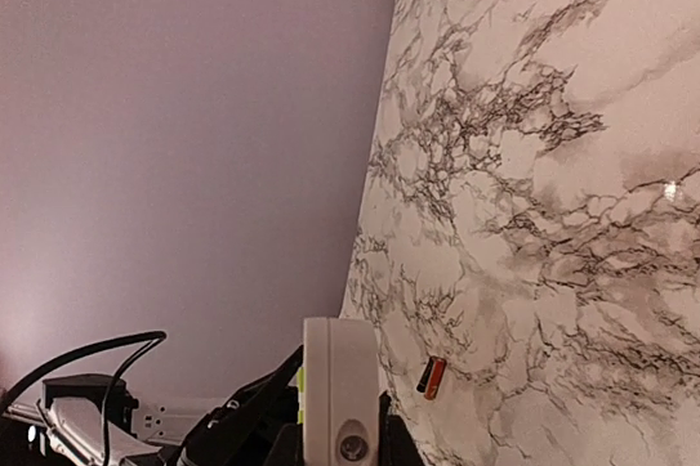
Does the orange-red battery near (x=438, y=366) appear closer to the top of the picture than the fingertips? yes
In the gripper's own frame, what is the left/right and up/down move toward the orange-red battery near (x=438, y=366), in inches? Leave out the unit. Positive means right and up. 4, -8
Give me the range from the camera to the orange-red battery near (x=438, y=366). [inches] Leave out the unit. 15
